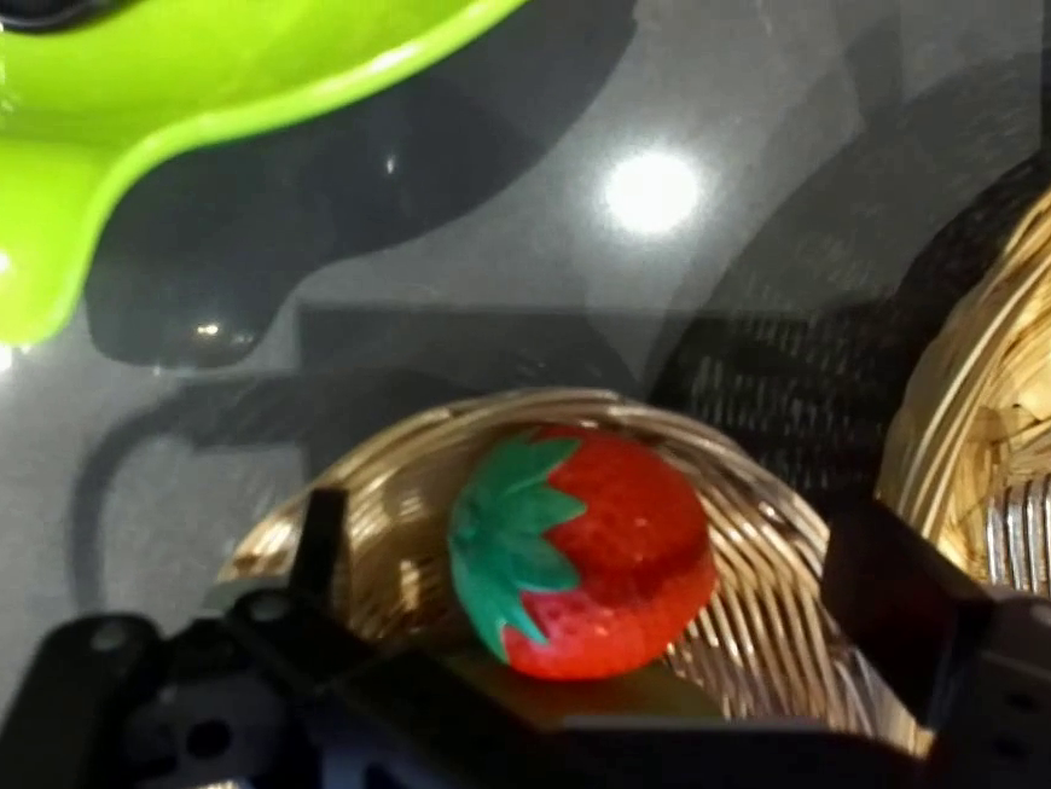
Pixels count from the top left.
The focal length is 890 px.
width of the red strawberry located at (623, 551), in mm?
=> Approximately 45 mm.
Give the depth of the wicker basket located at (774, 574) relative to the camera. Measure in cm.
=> 18.2 cm or so.
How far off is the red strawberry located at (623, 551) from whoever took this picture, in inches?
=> Close to 5.6 in.
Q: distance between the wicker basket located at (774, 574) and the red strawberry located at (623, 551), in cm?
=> Approximately 5.7 cm.
